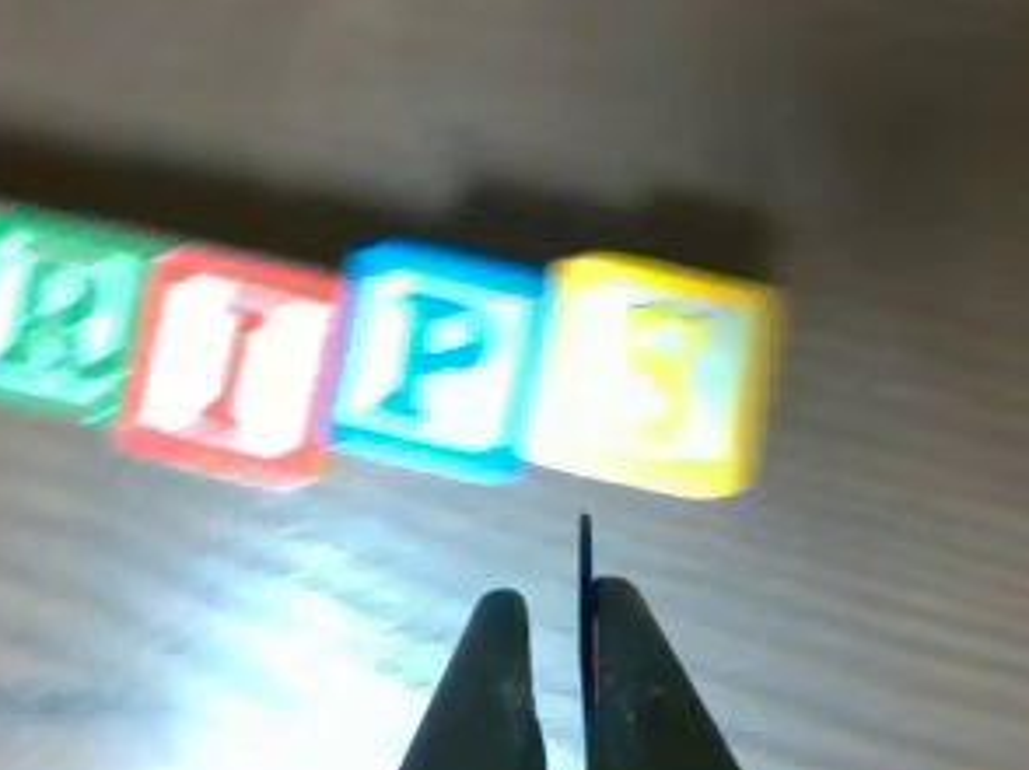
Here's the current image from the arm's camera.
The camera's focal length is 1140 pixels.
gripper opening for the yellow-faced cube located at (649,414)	3cm
